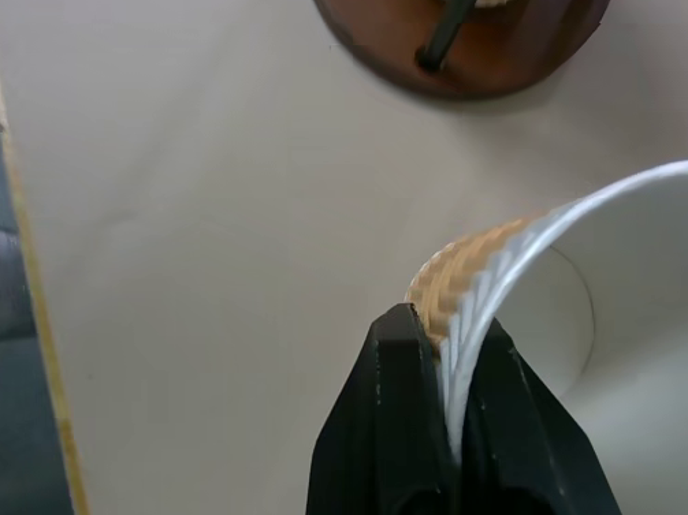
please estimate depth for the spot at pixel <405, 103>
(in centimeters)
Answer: 17.7
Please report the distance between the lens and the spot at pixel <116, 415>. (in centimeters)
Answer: 16.1
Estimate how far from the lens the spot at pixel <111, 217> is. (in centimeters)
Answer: 16.5
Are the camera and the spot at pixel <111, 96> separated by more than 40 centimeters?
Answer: no
